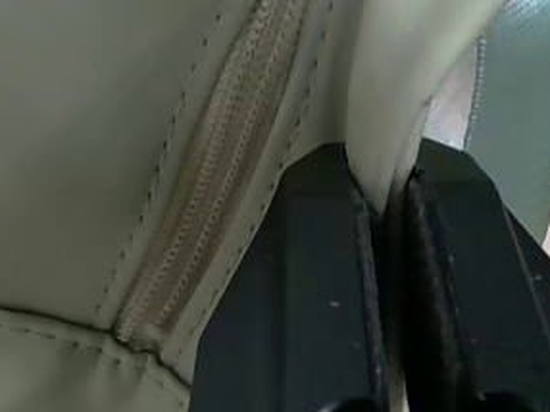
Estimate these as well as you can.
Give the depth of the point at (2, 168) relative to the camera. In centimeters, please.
~10.7 cm

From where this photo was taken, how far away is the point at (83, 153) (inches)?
~4.1 in

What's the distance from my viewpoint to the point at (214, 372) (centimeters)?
~6.5 cm

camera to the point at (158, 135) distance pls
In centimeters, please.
~10.3 cm

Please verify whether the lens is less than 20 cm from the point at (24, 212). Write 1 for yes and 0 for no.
1

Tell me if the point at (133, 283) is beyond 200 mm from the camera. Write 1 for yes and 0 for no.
0

